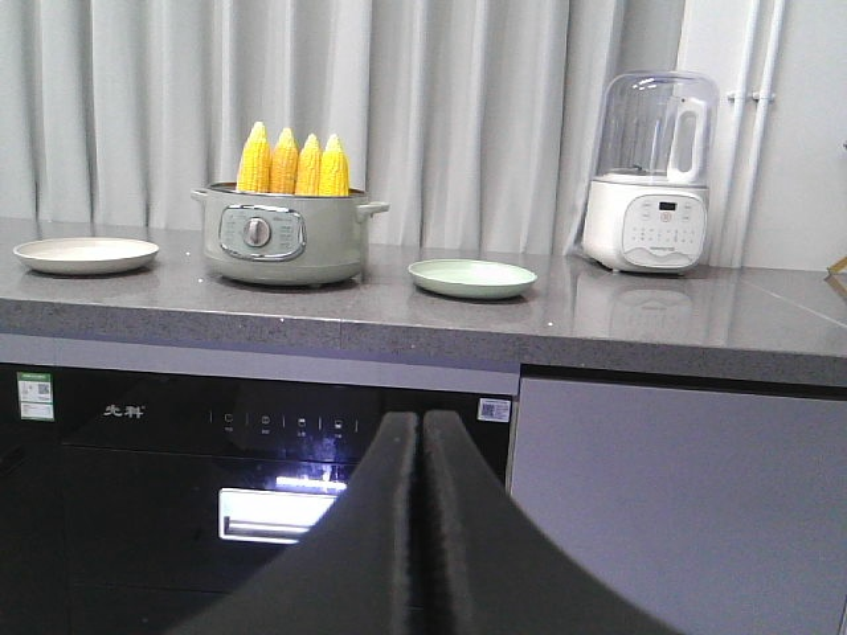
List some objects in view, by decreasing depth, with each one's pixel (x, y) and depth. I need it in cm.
white curtain: [475, 121]; 135.5 cm
white blender: [646, 212]; 117.8 cm
yellow corn cob: [310, 156]; 106.2 cm
white plate: [458, 278]; 105.3 cm
yellow corn cob: [283, 166]; 105.1 cm
white plate: [81, 255]; 104.4 cm
yellow corn cob: [334, 168]; 103.1 cm
yellow corn cob: [254, 168]; 101.8 cm
black built-in appliance: [131, 502]; 89.2 cm
gray slow cooker: [266, 238]; 89.1 cm

